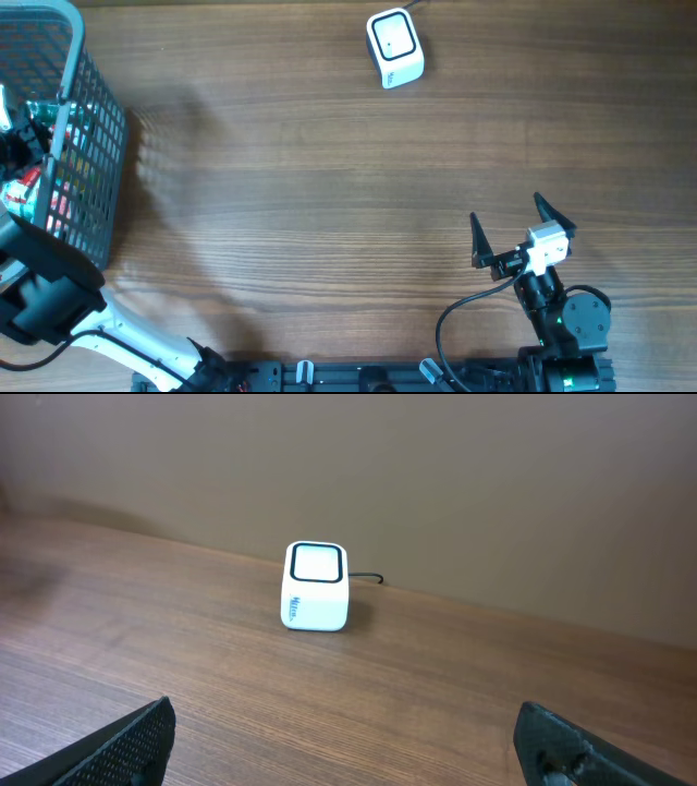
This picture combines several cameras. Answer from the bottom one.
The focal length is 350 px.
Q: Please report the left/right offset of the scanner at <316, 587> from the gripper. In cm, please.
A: left: 4.0 centimeters
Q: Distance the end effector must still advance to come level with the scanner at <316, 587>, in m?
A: 0.354 meters
